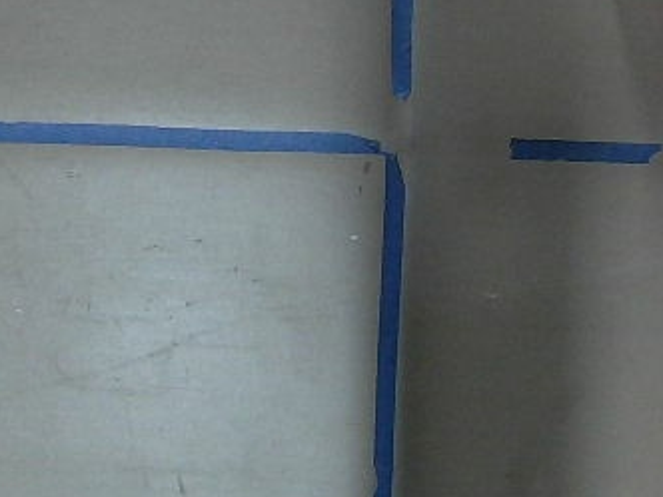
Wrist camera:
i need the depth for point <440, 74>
About 44.5cm.
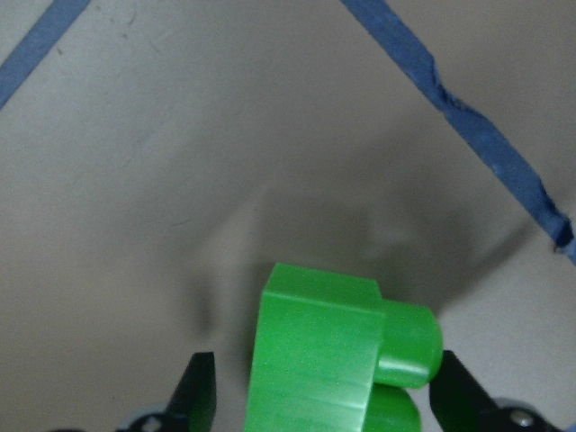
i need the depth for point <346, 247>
About 15.2cm.
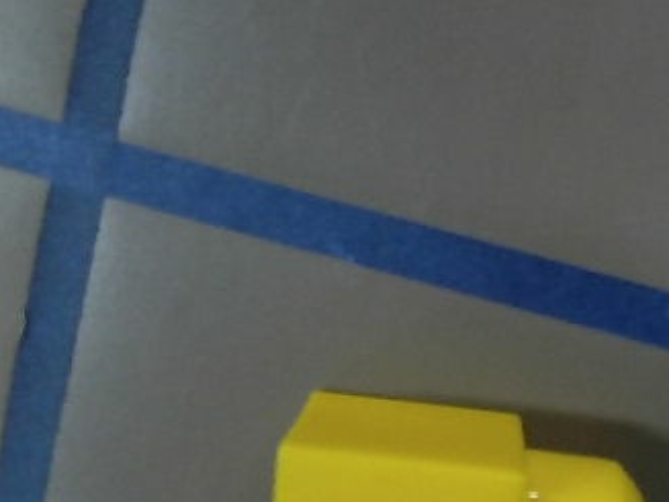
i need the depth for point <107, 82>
About 17.3cm.
